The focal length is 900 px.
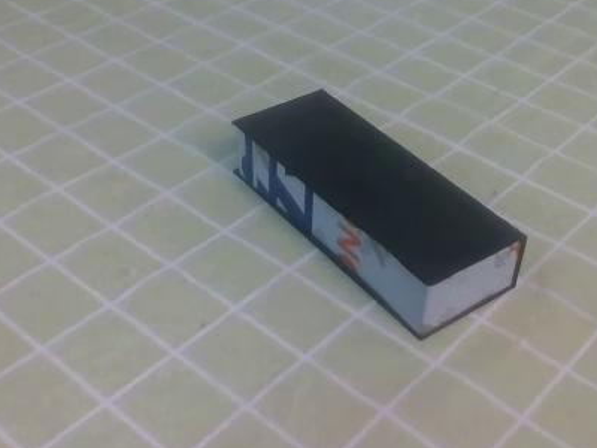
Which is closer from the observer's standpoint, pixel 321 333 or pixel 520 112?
pixel 321 333

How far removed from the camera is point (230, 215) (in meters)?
0.506

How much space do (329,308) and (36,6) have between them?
378 millimetres

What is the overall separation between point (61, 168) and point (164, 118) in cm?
7.5

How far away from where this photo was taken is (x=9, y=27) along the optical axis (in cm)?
66.5

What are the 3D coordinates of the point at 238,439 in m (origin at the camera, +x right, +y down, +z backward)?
(-0.026, 0.092, -0.392)

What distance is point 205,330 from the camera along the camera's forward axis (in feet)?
1.441

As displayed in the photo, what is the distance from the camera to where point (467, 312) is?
1.481ft

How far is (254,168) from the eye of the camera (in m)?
0.511

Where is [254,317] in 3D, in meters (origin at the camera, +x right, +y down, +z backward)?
(-0.022, 0.046, -0.447)

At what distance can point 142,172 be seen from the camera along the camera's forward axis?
53.6cm

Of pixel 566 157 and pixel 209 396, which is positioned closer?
pixel 209 396

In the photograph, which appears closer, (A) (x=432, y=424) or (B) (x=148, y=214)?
(A) (x=432, y=424)

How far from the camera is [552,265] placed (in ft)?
1.587

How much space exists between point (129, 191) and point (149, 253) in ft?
0.181

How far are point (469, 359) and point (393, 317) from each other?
0.141 ft

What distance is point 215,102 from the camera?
59.4cm

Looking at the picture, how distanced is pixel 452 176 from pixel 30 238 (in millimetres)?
241

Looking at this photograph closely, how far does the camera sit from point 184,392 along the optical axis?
41.1 cm

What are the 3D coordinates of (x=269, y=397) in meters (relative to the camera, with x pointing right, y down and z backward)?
(-0.013, 0.078, -0.409)

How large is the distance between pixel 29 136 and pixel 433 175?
0.250 meters
